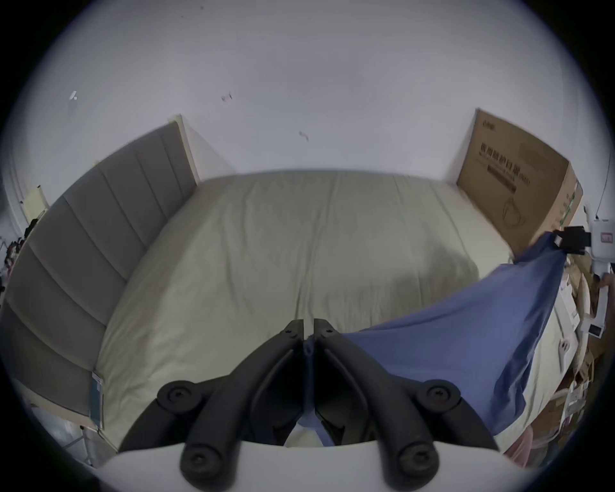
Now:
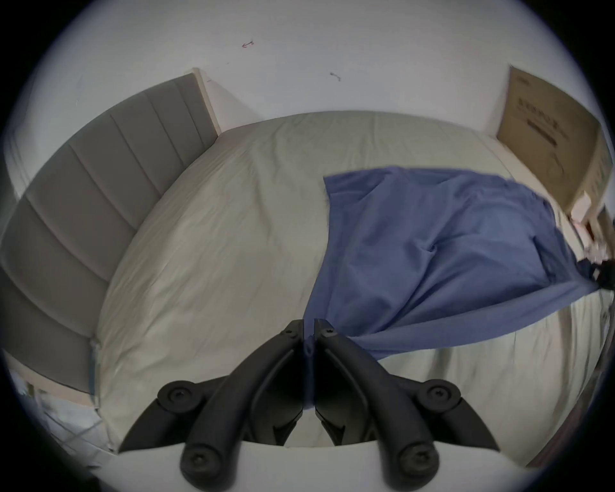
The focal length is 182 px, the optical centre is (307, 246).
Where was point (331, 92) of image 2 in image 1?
[300, 152]
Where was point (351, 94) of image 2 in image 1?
[318, 153]
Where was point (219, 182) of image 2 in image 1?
[198, 251]
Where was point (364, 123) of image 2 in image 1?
[324, 190]
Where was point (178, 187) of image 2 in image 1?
[161, 244]
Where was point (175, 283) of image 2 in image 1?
[171, 340]
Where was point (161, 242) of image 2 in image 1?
[154, 302]
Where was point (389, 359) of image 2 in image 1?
hidden
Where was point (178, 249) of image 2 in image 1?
[169, 312]
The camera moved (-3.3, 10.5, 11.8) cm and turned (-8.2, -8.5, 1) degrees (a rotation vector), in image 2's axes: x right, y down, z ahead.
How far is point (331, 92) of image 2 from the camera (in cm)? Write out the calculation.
In image 1: (300, 152)
Lens distortion: too large to triangulate
Depth ≈ 59.1 cm
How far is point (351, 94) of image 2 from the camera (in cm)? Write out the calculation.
In image 1: (318, 153)
Lens distortion: too large to triangulate
Depth ≈ 58.4 cm
